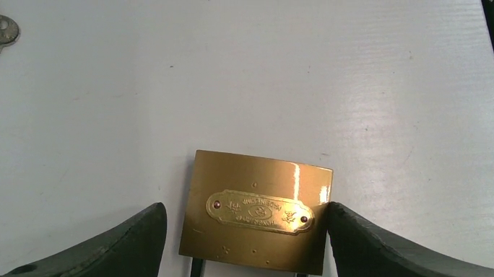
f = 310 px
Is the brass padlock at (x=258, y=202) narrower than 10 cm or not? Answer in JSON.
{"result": true}
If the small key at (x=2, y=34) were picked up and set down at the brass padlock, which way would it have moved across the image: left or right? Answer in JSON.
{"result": "right"}
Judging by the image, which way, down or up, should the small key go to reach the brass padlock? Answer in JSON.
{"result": "down"}
